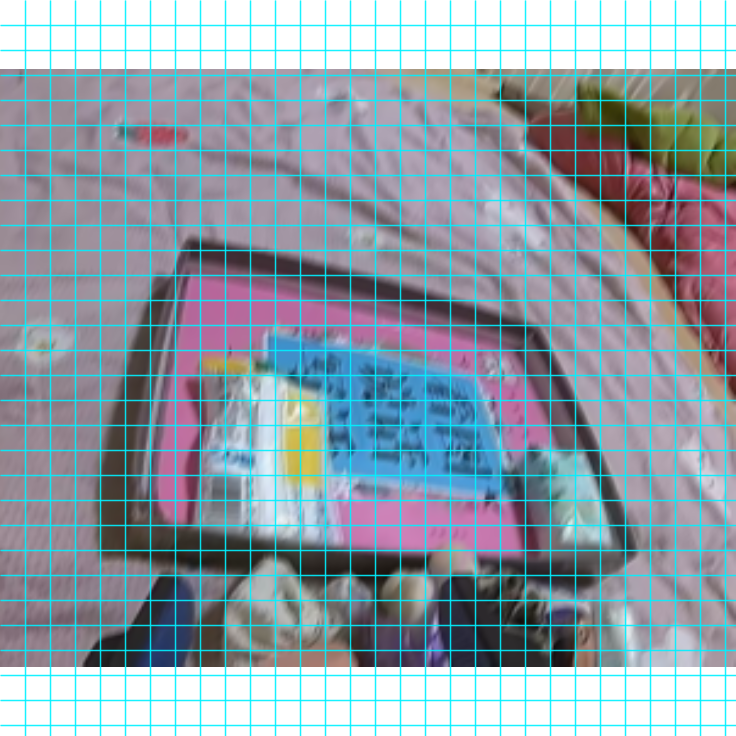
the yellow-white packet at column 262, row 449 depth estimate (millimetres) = 269
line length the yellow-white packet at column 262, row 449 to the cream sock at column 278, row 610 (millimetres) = 90
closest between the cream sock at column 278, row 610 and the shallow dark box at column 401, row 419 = cream sock
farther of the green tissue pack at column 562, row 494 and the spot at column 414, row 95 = spot at column 414, row 95
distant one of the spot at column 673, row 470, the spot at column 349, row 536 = spot at column 673, row 470
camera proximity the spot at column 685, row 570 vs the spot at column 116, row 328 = spot at column 116, row 328
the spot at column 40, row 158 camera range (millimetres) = 381
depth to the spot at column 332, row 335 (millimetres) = 384
